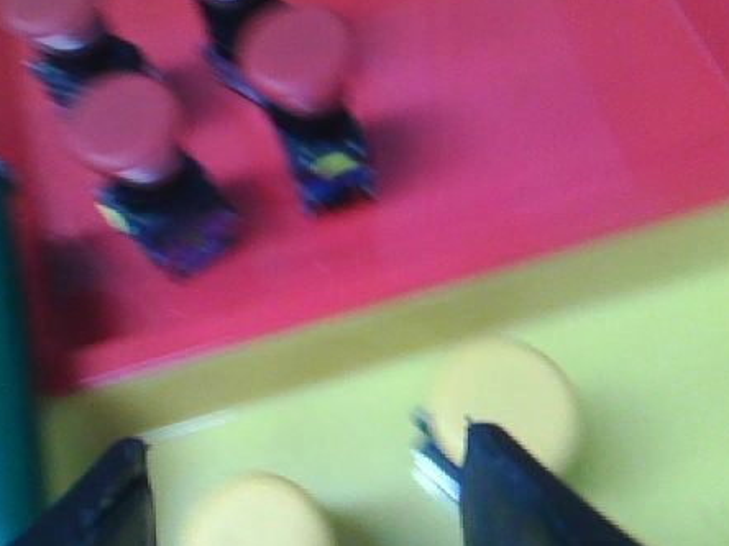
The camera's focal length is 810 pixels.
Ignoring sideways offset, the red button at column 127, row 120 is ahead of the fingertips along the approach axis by 161mm.
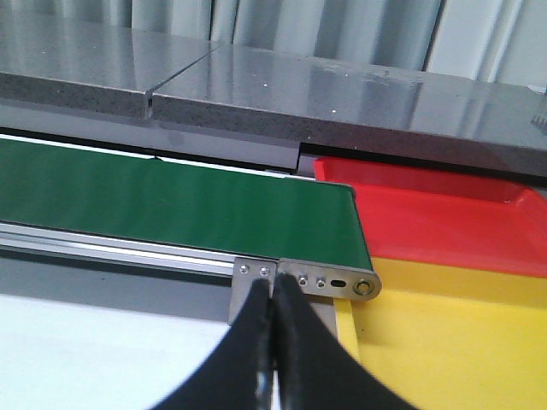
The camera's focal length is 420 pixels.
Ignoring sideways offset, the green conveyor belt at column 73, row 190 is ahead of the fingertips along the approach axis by 257mm.
